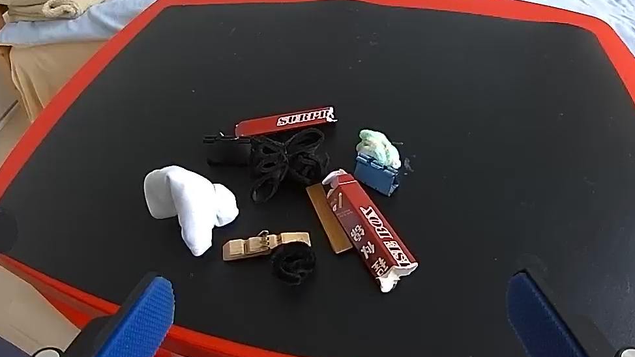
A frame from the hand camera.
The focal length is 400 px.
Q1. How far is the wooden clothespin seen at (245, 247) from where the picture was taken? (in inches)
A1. It's roughly 10.1 in from the lens.

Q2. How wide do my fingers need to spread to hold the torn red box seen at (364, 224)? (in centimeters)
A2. My estimate is 2.5 cm.

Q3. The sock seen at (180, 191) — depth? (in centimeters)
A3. Its depth is about 24.0 cm.

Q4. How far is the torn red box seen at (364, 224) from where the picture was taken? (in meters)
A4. About 0.251 m from the camera.

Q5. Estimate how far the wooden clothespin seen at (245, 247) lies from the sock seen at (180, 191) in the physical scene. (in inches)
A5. Close to 2.2 in.

